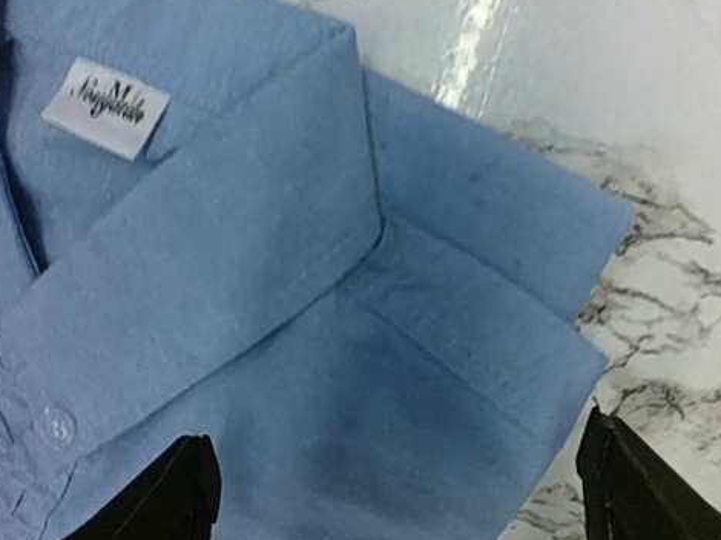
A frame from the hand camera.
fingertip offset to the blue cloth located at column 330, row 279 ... 0.013 m left; 0.015 m up; 0.043 m forward
